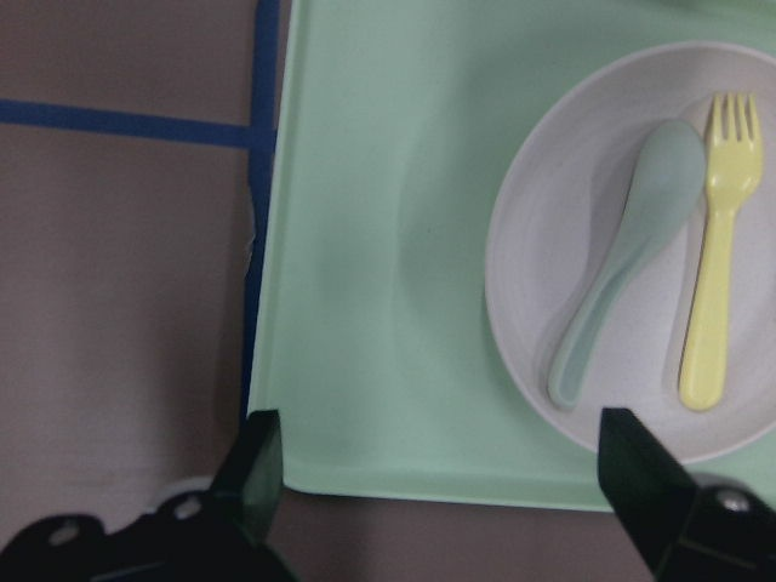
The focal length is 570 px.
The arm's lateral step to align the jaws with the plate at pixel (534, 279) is 4.9 centimetres right.
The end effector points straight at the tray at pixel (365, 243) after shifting 2.8 centimetres left and 3.8 centimetres up.
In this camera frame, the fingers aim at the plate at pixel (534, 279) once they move up.
